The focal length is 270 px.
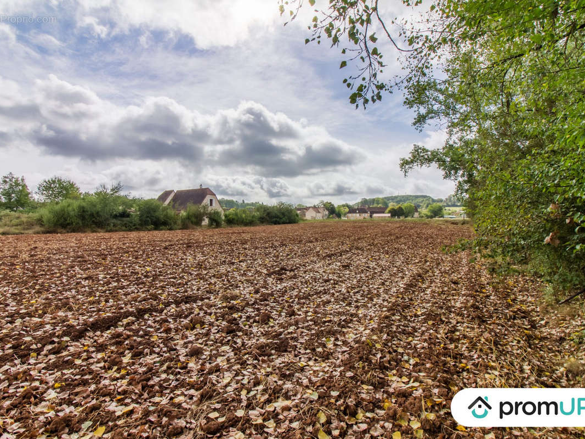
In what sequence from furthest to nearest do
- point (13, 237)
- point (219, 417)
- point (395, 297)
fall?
point (13, 237)
point (395, 297)
point (219, 417)

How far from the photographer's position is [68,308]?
4954mm

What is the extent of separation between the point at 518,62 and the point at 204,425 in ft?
23.3

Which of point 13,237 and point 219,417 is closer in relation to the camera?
point 219,417

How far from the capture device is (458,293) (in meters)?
6.82

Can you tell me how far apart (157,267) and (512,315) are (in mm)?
8917

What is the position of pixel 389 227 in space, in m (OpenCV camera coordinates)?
(11.09, 0.94, 31.20)

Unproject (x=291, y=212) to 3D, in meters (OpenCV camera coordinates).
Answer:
(-0.22, -1.21, 45.75)

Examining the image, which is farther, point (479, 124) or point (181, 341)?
point (479, 124)

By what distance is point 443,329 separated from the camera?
15.9 ft

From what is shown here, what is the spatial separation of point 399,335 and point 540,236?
114 inches

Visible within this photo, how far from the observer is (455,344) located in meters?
4.32

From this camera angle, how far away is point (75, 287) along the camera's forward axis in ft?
19.5

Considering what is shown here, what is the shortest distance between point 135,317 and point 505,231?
6.99m

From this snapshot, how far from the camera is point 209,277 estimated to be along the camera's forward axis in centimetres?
746

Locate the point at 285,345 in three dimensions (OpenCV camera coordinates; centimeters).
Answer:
(-11, 197, 424)

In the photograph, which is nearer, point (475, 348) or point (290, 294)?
point (475, 348)

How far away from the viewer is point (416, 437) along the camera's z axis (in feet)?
8.38

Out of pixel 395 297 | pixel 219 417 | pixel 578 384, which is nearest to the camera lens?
pixel 219 417

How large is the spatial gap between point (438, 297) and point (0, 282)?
10003 millimetres

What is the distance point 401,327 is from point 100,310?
5.49 meters

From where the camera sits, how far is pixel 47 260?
8.29 meters

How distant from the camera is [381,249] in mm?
13700
